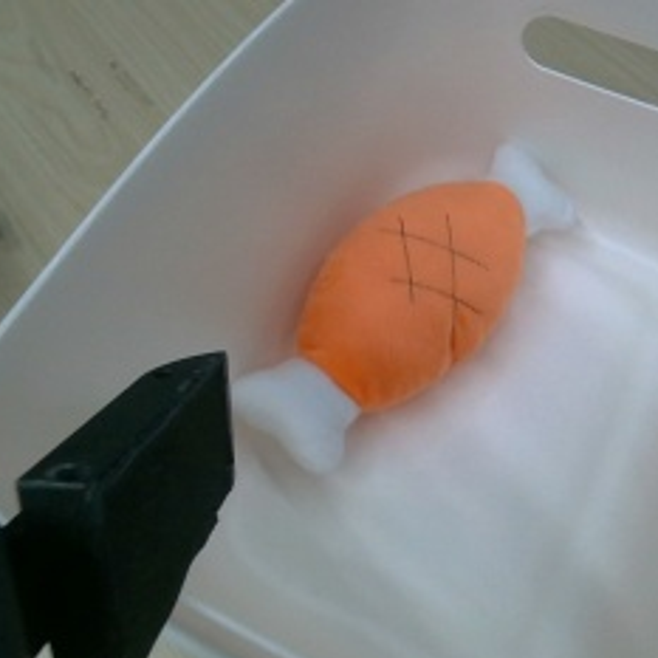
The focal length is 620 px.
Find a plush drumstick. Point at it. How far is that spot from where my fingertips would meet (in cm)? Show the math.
Where the fingertips would meet: at (465, 374), depth ≈ 11.2 cm
Plush drumstick: at (410, 289), depth ≈ 25.3 cm
Ahead = object depth - fingertip depth = 25.3 - 11.2 = 14.1 cm
Right of the fingertips ≈ -1.1 cm
Down from the fingertips ≈ -2.7 cm
Total distance = sqrt(ahead^2 + right^2 + down^2) = sqrt(14.1^2 + (-1.1)^2 + (-2.7)^2) = 14.4 cm
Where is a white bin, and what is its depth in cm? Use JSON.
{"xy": [521, 543], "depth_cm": 25.9}
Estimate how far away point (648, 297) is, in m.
0.316
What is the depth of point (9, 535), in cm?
6.3
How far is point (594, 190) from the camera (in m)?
0.319
